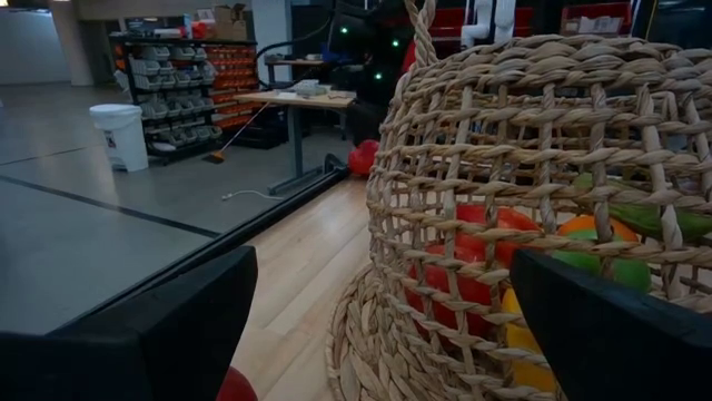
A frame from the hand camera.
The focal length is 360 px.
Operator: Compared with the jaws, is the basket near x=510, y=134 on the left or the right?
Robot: Right.
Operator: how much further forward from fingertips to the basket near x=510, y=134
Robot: Roughly 103 mm.
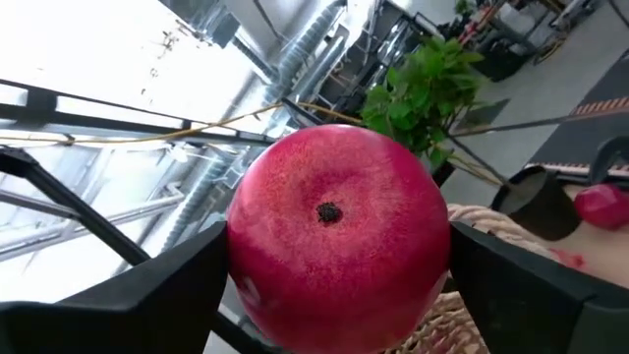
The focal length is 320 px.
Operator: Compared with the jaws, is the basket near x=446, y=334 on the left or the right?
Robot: Right.
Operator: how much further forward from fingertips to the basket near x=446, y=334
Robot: Roughly 195 mm.
